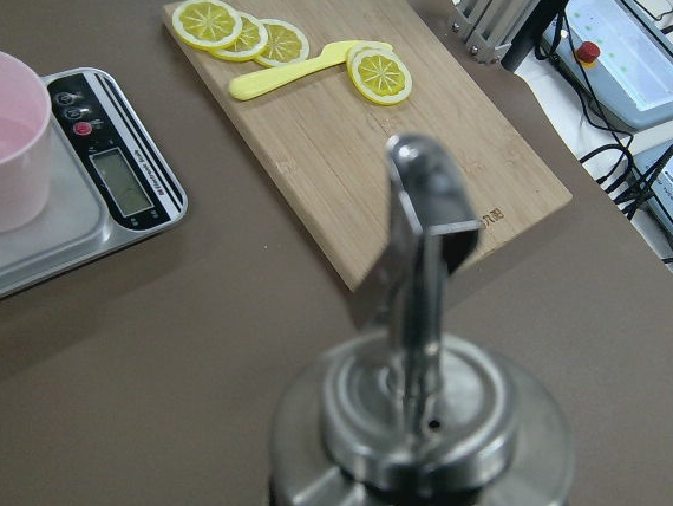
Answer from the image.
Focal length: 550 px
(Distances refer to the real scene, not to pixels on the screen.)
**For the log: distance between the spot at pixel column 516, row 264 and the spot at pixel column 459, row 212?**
36.6 centimetres

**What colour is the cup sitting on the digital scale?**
Pink

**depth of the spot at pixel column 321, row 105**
46.5 centimetres

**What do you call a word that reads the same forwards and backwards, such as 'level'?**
A word that reads the same in both directions is called a palindrome.

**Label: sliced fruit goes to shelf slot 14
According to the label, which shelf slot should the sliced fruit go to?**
Slot 14

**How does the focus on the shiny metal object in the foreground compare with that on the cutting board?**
The metal object in the foreground is blurry, while the cutting board looks sharper.

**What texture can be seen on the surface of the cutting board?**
Wood grain

